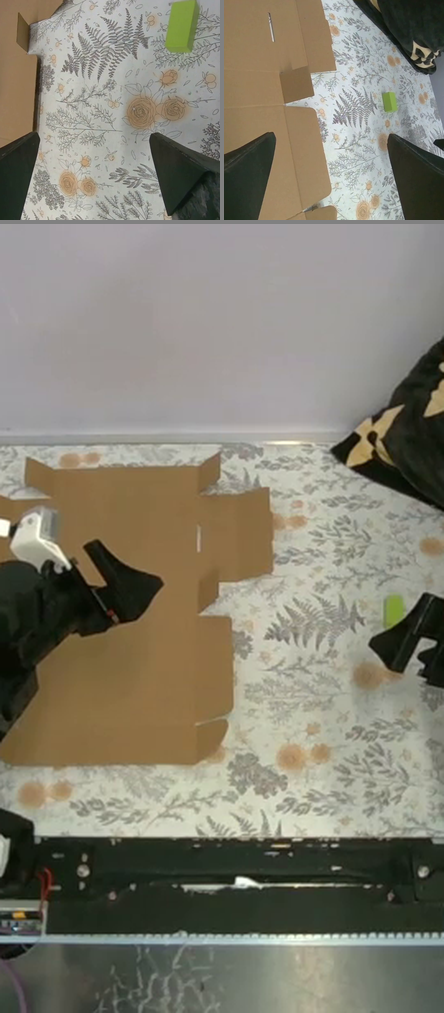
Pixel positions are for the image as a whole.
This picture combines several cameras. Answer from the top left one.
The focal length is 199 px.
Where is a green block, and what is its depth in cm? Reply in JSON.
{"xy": [182, 26], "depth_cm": 21.5}
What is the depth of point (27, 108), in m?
0.395
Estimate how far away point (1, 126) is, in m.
0.447
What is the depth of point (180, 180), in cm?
9.8
